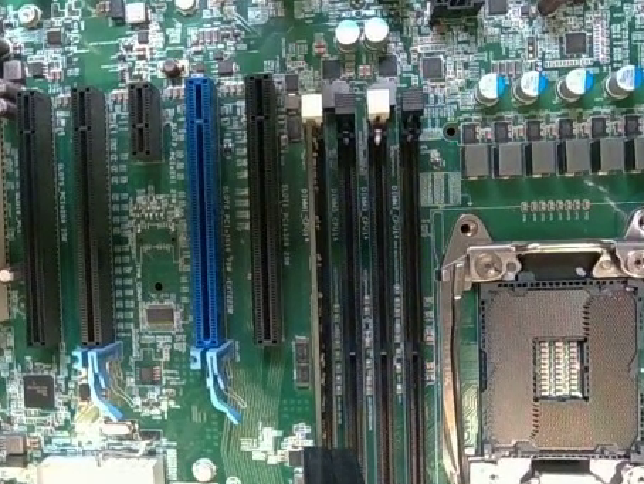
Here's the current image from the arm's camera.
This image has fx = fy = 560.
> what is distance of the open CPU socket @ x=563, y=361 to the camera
18.8 cm
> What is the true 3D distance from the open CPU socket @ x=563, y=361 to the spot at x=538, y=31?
10.9 cm
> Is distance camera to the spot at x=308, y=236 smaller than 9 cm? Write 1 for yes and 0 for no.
0
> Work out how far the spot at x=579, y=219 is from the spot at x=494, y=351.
5.2 cm
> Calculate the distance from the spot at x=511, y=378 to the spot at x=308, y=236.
8.3 cm
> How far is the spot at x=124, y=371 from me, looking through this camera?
19.6 cm
